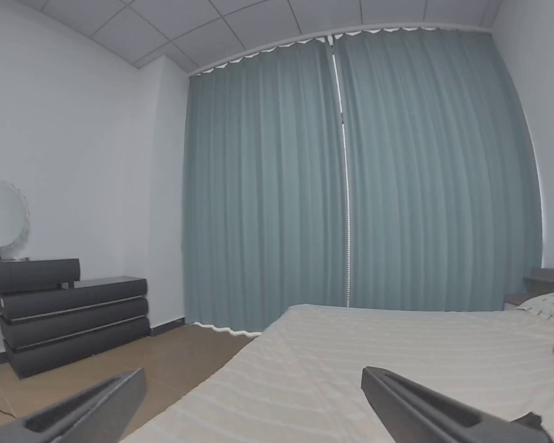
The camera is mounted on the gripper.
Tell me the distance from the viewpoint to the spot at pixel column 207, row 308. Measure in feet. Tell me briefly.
The camera is 7.1 feet from the spot at pixel column 207, row 308.
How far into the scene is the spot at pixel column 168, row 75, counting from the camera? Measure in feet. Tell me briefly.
It's 7.3 feet away.
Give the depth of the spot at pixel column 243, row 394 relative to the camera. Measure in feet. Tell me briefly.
About 1.6 feet from the camera.
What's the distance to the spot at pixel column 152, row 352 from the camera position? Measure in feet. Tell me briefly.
I'd say 4.7 feet.
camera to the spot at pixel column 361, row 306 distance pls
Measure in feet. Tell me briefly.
5.7 feet from the camera.
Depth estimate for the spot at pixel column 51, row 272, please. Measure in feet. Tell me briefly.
Approximately 3.6 feet.
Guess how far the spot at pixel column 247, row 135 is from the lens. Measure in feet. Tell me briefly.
Around 7.3 feet.
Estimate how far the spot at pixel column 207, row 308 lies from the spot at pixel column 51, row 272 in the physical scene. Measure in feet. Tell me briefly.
4.7 feet
